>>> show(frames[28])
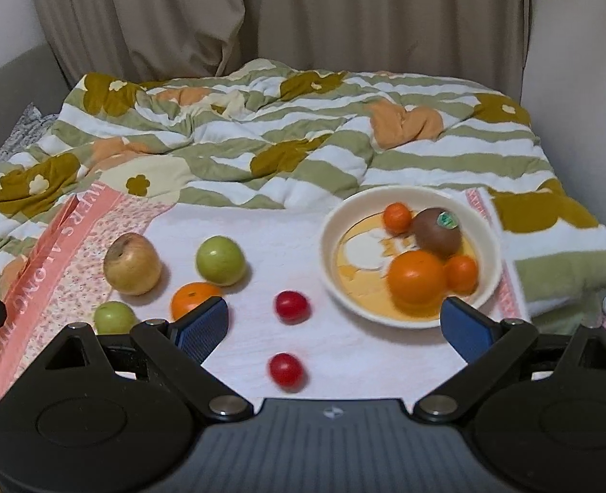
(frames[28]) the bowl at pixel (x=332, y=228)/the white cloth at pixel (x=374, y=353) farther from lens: The bowl
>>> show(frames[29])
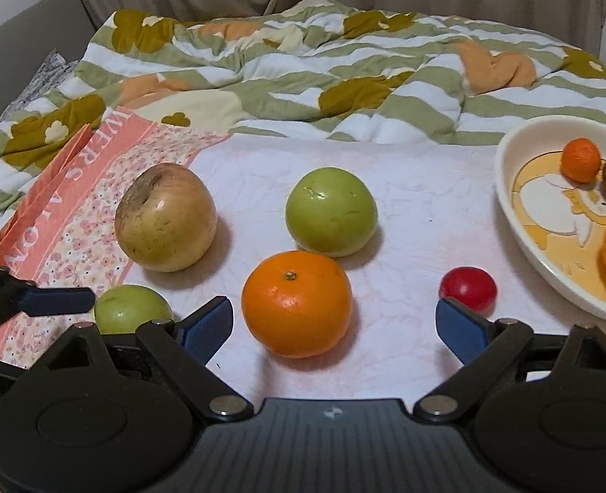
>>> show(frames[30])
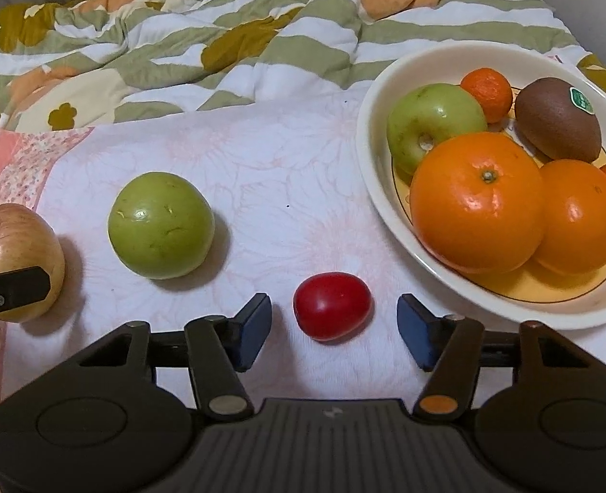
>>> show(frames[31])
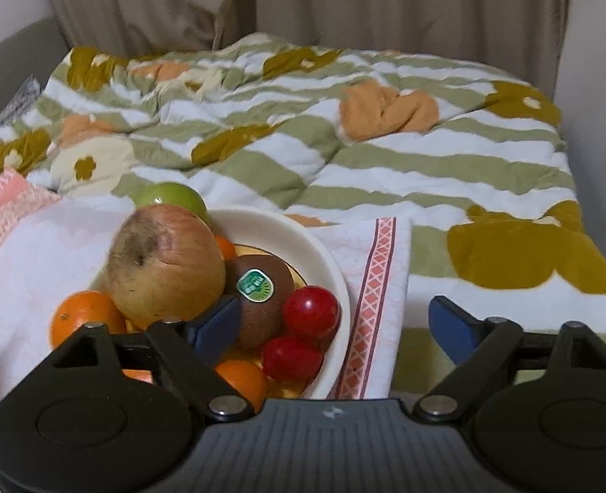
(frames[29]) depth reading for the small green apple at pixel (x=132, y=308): 6.9 inches
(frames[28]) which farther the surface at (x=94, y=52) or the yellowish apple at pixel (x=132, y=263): The surface at (x=94, y=52)
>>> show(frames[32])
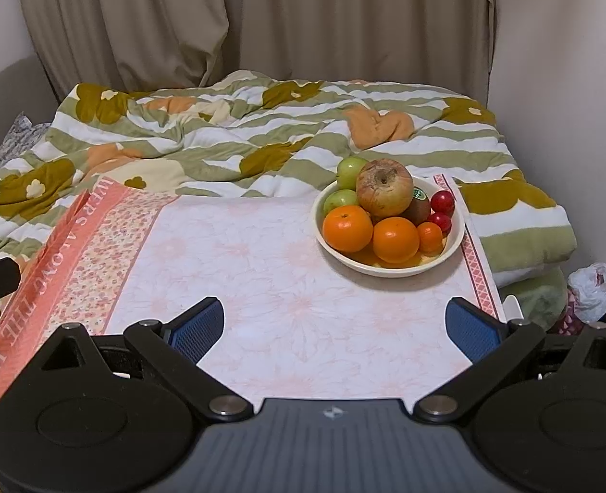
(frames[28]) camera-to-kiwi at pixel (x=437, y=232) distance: 14.3 inches
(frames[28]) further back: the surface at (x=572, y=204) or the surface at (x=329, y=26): The surface at (x=329, y=26)
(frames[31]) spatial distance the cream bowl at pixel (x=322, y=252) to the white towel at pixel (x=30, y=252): 13.6 inches
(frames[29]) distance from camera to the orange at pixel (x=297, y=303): 6.6 inches
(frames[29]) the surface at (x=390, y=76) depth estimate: 27.9 inches
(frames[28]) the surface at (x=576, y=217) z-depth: 19.4 inches
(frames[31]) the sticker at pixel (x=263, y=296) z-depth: 8.2 inches
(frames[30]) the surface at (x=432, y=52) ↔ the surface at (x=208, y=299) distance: 8.0 inches
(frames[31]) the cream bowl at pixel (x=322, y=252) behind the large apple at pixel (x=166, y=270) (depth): 2.7 inches
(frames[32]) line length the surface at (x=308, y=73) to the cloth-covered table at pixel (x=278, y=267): 51.1 inches
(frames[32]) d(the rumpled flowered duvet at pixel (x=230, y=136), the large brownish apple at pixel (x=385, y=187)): 29.1 inches
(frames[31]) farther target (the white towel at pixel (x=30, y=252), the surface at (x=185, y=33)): The surface at (x=185, y=33)
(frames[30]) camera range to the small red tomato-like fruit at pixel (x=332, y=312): 5.9 inches
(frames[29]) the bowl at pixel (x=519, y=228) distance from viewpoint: 7.0 inches
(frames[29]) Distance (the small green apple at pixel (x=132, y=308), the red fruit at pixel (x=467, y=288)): 7.0 inches
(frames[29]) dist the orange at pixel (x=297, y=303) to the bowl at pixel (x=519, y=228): 5.1 inches
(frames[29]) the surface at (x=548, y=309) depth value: 7.0 inches
